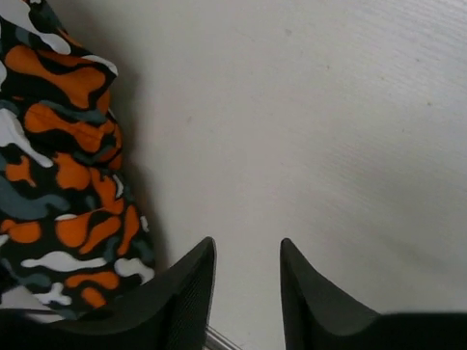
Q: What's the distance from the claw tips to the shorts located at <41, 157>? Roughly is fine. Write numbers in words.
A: two hundred thirty millimetres
